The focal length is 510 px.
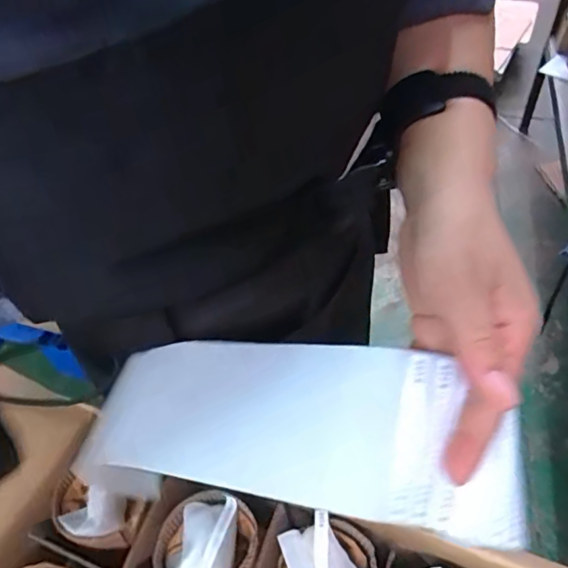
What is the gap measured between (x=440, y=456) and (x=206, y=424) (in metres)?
0.124

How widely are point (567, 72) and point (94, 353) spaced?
1.730m

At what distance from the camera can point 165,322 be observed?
0.382 metres

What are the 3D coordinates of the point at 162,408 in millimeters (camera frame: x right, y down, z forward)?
(-73, 75, 307)

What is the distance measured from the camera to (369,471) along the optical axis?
24.3 cm

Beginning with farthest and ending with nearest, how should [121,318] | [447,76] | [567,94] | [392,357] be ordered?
[567,94]
[121,318]
[447,76]
[392,357]

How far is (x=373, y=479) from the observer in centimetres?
24.2

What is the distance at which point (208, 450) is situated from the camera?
271mm

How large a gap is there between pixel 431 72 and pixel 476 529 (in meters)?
0.253

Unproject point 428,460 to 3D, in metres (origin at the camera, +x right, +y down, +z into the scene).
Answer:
(0.071, 0.087, 0.253)

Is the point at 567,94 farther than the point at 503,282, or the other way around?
the point at 567,94

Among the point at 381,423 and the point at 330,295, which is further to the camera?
the point at 330,295

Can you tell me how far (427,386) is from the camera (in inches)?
10.24

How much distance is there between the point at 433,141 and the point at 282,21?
4.37 inches

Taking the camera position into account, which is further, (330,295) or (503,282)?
(330,295)

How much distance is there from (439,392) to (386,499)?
0.059m

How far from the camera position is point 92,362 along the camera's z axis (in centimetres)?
44.8

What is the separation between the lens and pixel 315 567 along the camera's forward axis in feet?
1.274

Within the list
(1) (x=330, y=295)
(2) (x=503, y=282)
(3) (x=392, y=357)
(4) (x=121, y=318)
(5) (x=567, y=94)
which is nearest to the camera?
(2) (x=503, y=282)

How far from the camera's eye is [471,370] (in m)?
0.229

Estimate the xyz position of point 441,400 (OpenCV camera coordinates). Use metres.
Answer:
(0.080, 0.059, 0.259)

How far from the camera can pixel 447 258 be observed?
0.245 metres

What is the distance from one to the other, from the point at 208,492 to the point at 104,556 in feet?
0.305
